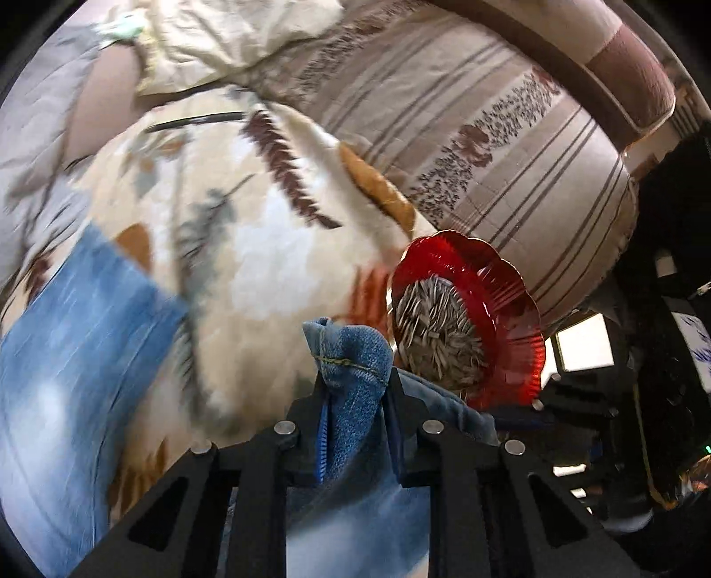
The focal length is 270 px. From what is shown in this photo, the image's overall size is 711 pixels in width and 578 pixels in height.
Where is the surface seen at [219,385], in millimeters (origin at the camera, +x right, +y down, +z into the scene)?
(-104, 61, 186)

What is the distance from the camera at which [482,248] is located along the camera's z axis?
10.82 inches

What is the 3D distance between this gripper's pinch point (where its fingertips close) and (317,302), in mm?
128

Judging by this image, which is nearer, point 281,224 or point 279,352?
point 279,352

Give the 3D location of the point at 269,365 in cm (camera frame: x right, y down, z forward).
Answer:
(-6.9, 4.9, 21.4)

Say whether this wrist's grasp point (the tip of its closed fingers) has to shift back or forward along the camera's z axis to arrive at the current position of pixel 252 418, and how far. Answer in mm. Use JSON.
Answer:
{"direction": "forward", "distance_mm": 59}

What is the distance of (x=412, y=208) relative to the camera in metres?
0.281

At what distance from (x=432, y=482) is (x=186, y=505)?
0.067m

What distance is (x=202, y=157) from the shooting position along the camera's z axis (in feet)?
0.840

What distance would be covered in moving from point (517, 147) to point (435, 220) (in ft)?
0.477

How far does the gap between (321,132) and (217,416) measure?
1.112 feet

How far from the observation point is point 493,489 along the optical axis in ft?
0.193

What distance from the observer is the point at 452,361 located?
0.872 feet

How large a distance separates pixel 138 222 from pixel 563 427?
407mm

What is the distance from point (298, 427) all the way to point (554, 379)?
187mm

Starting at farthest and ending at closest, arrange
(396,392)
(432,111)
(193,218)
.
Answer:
(432,111)
(193,218)
(396,392)

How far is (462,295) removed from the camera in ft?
0.951

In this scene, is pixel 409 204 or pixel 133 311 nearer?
pixel 133 311

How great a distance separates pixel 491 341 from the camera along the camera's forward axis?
290 mm

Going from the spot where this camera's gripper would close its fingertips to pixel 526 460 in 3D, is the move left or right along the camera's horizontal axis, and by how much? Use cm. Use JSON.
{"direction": "right", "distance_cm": 4.8}

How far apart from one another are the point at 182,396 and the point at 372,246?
22.8cm

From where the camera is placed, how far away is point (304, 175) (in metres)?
0.296

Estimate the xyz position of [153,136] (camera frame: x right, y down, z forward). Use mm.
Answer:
(-280, -235, 245)

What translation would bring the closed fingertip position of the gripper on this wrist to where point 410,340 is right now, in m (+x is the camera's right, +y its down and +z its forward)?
(0.054, -0.002, 0.127)

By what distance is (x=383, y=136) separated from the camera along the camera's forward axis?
297mm

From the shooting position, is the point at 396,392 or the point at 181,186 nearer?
the point at 396,392

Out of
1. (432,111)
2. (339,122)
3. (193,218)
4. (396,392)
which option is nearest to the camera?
(396,392)
